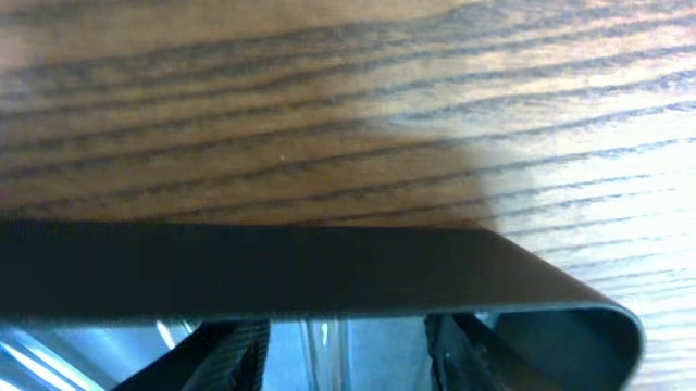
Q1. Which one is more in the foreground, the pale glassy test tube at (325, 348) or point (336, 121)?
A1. point (336, 121)

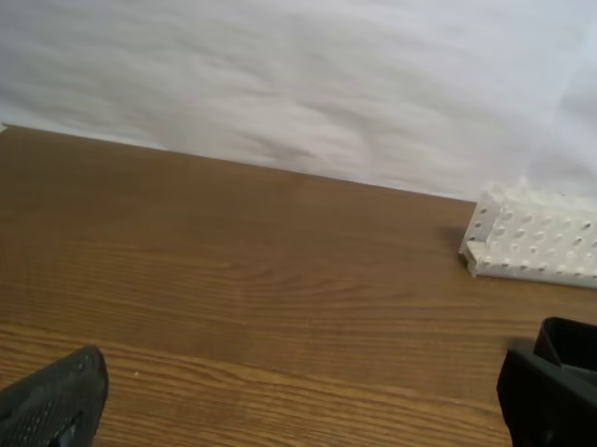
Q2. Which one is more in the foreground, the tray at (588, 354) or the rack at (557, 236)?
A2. tray

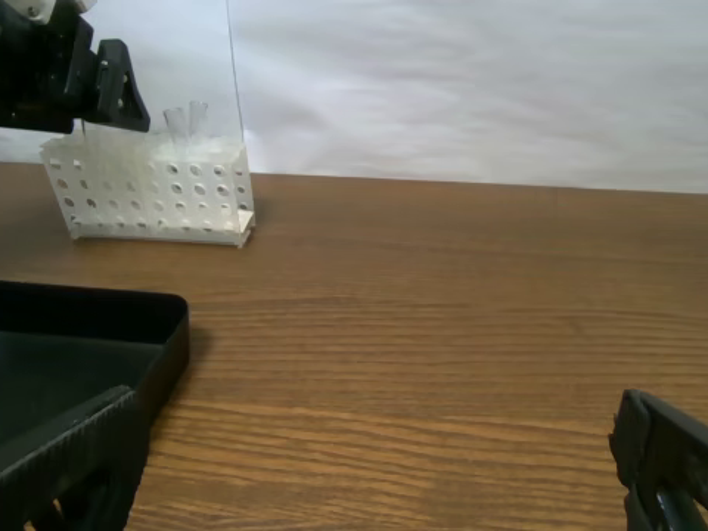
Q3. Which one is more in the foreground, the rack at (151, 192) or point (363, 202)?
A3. rack at (151, 192)

